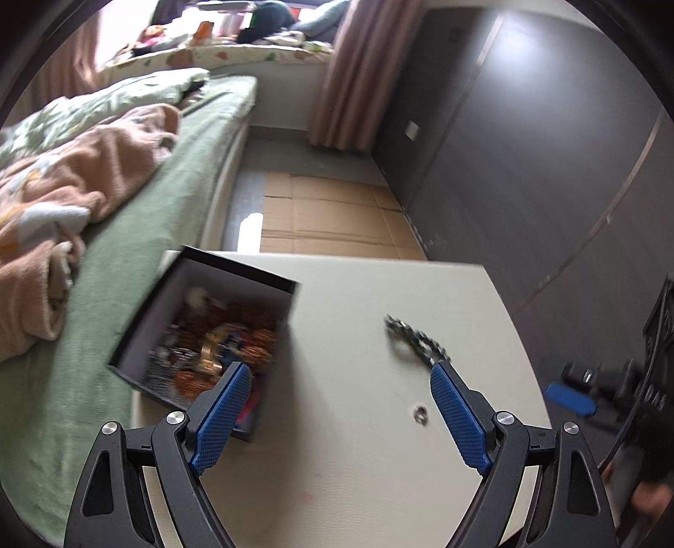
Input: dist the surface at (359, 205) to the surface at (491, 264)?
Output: 680 mm.
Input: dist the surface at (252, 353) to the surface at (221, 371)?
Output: 26 mm.
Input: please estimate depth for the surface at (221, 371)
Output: 162 mm.
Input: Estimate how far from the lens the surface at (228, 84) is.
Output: 774 mm.
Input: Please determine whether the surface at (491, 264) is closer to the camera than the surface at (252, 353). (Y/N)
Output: N.
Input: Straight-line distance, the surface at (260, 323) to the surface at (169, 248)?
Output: 181 mm.
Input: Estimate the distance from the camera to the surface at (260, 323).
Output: 191 mm.
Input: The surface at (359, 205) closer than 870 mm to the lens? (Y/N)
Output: N.
